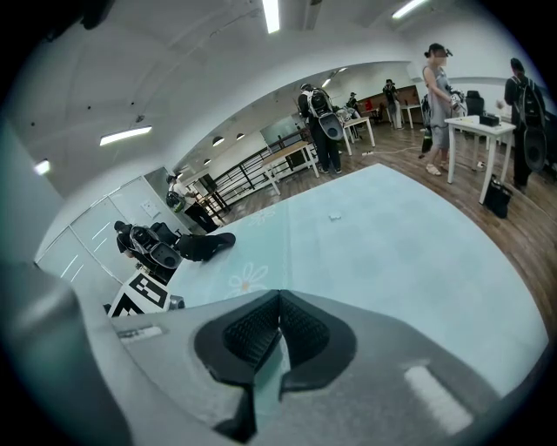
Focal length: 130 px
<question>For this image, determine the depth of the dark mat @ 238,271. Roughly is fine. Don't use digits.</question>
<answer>Can't see any dark mat</answer>
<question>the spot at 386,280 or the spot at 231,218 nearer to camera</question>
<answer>The spot at 386,280</answer>
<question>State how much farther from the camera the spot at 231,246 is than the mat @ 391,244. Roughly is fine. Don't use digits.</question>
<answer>Twelve inches</answer>
